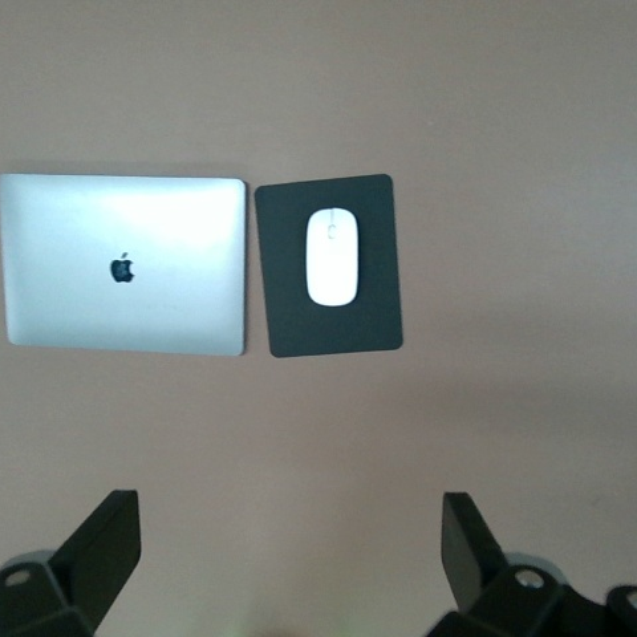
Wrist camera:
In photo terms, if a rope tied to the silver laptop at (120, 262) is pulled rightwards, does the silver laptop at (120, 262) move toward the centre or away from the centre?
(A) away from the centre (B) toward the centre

(B)

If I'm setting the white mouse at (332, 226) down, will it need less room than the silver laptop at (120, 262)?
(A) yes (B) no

(A)

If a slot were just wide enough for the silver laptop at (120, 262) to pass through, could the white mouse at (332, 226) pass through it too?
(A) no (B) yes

(B)

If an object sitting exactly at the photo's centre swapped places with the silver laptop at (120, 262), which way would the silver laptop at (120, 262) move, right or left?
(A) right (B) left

(A)

